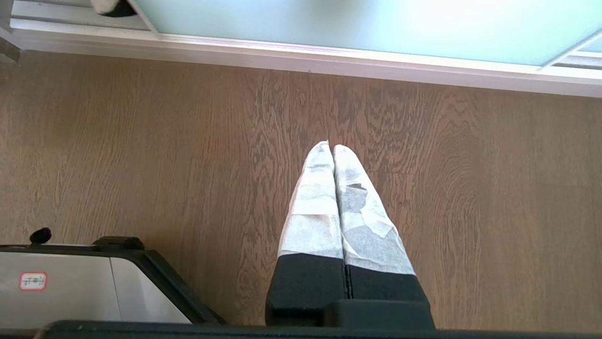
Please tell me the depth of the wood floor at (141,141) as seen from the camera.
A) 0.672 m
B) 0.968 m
A
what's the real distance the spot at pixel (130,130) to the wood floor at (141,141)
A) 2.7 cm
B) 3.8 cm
B
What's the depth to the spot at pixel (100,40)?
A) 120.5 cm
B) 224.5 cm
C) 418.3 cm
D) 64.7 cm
D
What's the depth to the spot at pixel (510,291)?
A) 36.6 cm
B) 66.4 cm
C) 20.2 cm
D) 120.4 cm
B
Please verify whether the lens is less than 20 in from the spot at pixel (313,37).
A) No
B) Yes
A
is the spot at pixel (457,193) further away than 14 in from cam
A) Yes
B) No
A
